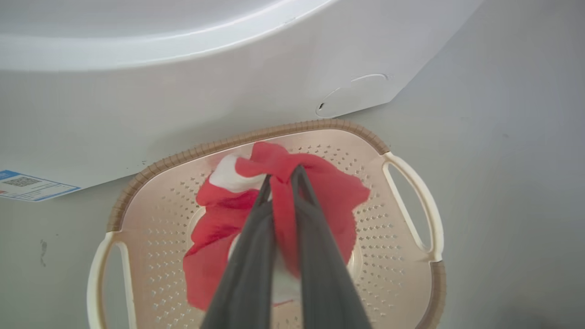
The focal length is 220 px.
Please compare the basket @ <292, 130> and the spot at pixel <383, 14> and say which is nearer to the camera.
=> The spot at pixel <383, 14>
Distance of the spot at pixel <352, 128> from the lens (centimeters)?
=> Roughly 25.8 centimeters
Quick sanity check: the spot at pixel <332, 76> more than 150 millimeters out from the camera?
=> Yes
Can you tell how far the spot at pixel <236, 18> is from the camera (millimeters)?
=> Roughly 180 millimeters
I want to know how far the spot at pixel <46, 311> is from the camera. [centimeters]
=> Roughly 30.2 centimeters
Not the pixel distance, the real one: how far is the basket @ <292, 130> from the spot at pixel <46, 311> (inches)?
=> Roughly 17.5 inches
